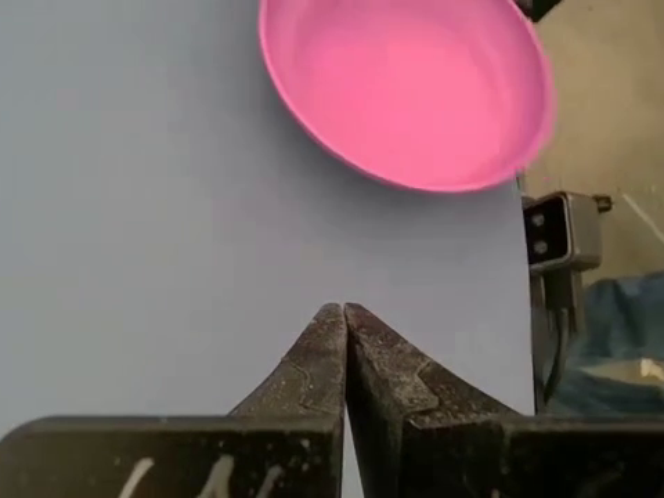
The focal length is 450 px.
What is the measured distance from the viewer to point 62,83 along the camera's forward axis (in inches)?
9.80

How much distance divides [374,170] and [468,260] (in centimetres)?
9.4

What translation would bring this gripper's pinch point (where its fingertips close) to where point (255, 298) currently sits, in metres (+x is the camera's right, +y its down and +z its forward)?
(-0.046, 0.008, 0.139)

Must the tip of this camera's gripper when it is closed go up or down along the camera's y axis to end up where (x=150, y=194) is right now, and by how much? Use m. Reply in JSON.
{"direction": "up", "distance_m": 0.051}

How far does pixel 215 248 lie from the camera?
0.25 meters

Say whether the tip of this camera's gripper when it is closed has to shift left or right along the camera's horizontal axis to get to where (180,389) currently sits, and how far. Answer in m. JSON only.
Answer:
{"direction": "left", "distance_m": 0.082}

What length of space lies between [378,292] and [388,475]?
20.3cm

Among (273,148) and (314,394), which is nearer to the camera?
(314,394)

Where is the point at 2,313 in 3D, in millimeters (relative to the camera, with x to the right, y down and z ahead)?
(-164, 32, 210)

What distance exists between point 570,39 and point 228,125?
1.72m

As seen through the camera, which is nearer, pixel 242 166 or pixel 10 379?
pixel 10 379

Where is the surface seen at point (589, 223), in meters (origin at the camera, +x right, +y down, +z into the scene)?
(0.158, -0.016, 0.283)

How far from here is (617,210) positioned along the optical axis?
4.759 ft

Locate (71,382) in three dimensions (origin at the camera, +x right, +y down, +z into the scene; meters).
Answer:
(-0.129, 0.066, 0.211)

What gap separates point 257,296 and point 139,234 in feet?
0.24

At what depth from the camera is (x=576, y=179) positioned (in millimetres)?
1431

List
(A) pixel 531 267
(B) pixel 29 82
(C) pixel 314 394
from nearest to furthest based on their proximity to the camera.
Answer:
(C) pixel 314 394 → (B) pixel 29 82 → (A) pixel 531 267

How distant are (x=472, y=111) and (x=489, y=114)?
13 mm

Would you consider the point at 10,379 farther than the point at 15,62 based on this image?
No

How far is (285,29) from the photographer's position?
282 millimetres

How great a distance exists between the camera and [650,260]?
1.44 meters

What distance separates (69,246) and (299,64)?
0.581ft

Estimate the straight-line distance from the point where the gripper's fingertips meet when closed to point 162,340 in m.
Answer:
0.15

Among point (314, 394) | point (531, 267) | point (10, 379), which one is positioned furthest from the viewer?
point (531, 267)

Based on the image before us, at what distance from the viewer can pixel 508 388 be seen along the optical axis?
281mm

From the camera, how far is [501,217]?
1.022 ft

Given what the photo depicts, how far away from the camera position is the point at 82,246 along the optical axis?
229 millimetres
